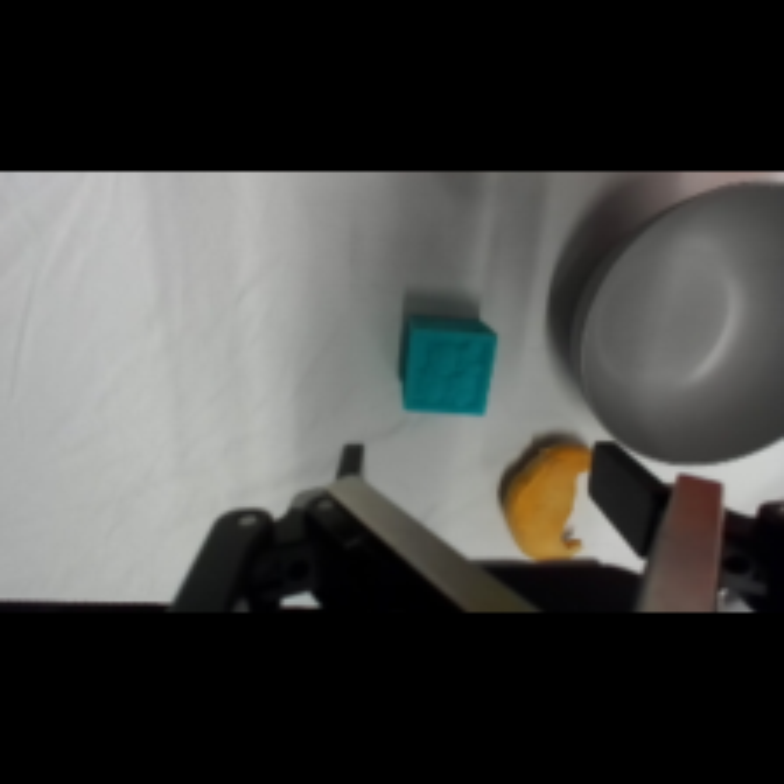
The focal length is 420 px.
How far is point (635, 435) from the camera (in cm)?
31.3
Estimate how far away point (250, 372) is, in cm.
32.7
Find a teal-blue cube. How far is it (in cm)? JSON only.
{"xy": [446, 362], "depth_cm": 27.5}
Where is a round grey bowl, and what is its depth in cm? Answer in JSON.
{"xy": [680, 337], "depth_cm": 32.4}
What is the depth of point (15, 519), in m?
0.366
